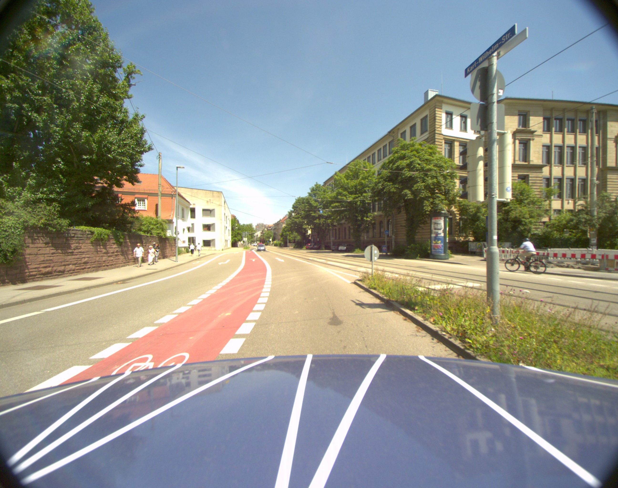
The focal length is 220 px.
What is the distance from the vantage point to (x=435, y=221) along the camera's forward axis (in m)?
20.3

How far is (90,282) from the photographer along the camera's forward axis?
32.8 ft

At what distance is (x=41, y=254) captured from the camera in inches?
373

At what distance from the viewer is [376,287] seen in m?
6.61

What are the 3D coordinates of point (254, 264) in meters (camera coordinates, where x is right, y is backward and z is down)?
(-4.51, -17.72, 1.51)

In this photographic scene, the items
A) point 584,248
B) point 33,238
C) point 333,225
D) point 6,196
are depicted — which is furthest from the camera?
point 333,225

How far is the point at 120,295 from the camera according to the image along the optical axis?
792cm

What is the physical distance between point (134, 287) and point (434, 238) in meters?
22.4

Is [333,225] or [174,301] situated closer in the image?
[174,301]

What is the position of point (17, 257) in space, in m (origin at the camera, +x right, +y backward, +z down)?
(-11.30, -8.37, 0.42)

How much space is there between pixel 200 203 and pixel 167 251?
2877 centimetres

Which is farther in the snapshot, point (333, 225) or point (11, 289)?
point (333, 225)

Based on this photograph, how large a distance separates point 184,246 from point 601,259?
40.7m

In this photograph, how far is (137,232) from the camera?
18190mm

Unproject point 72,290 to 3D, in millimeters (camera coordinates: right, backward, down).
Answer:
(-9314, -8491, 1725)

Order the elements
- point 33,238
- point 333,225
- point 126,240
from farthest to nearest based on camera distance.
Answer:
point 333,225 > point 126,240 > point 33,238

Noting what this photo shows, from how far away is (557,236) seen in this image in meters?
19.0

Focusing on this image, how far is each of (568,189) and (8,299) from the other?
51118 mm

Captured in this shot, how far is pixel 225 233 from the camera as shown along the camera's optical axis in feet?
175

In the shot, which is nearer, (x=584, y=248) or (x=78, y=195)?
(x=78, y=195)

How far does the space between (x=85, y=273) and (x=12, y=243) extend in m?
4.05

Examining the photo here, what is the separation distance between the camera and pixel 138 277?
39.1ft

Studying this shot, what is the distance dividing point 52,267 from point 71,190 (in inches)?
241
